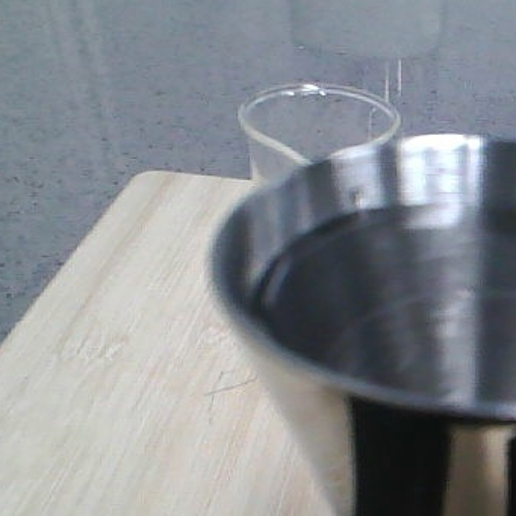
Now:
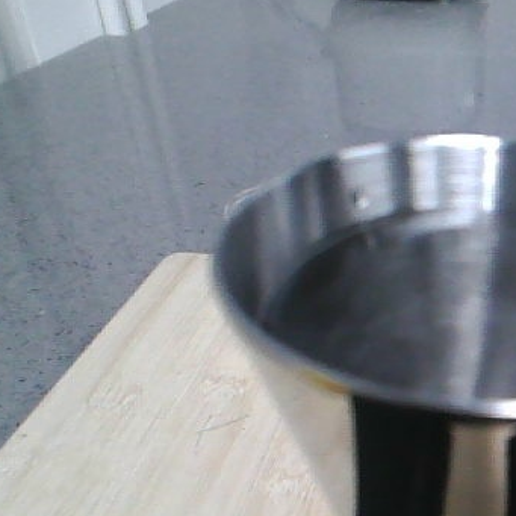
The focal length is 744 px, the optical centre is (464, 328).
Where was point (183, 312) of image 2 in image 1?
[168, 242]
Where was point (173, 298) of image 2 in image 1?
[152, 225]
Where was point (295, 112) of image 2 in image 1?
[262, 19]
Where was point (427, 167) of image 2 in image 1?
moved
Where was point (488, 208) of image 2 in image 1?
moved
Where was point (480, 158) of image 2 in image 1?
moved
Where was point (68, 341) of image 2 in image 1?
[18, 274]
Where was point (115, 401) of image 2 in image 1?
[96, 351]
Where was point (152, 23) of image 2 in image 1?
out of view
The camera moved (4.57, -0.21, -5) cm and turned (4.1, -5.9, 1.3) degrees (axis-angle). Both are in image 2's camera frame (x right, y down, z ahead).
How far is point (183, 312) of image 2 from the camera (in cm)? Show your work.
In image 1: (168, 242)
Lens distortion: small
Corrected for the turn = (168, 242) rotated by (-4.1, 5.9, -1.3) degrees = (254, 303)
Disparity in x = 254 − 183 = 71 px
Pixels from centre = 254 − 464 = -210 px
Depth = (focal length × move right − pixels from centre × move ahead) ÷ disparity = (744 × 4.57 − (-210) × (-5)) ÷ 71 = (3400.08 − 1050) ÷ 71 = 2350.08 ÷ 71 = 33.1 cm
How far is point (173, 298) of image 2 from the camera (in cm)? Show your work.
In image 1: (152, 225)
Lens distortion: small
Corrected for the turn = (152, 225) rotated by (-4.1, 5.9, -1.3) degrees = (239, 288)
Disparity in x = 239 − 173 = 66 px
Pixels from centre = 239 − 464 = -225 px
Depth = (focal length × move right − pixels from centre × move ahead) ÷ disparity = (744 × 4.57 − (-225) × (-5)) ÷ 66 = (3400.08 − 1125) ÷ 66 = 2275.08 ÷ 66 = 34.5 cm
